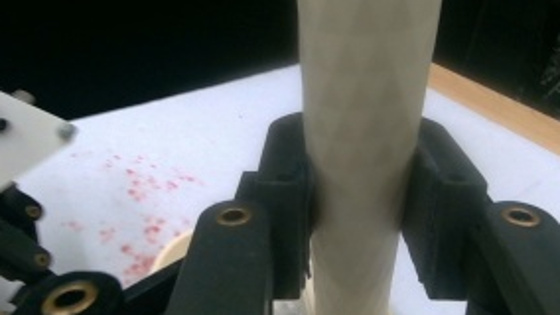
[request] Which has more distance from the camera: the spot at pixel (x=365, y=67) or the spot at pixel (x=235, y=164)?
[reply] the spot at pixel (x=235, y=164)
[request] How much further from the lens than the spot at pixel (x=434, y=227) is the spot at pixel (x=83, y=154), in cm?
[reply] around 26.6 centimetres
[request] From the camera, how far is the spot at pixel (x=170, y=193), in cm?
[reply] around 30.8 centimetres
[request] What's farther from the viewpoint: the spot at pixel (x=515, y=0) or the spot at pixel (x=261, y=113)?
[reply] the spot at pixel (x=515, y=0)
